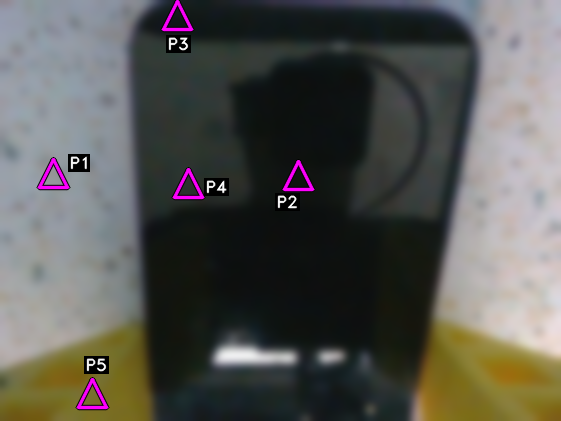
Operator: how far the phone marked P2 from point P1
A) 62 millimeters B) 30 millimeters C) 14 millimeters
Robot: A)
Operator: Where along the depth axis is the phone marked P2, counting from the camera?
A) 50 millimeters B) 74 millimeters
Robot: B)
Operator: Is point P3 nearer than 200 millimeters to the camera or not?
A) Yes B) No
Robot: A)
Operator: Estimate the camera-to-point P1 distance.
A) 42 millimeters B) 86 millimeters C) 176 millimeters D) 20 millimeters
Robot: B)
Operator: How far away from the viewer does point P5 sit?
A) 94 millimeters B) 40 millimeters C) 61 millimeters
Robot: C)
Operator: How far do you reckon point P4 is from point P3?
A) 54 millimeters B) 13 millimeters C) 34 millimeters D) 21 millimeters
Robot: C)
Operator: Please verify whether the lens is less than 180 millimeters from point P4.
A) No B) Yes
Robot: B)
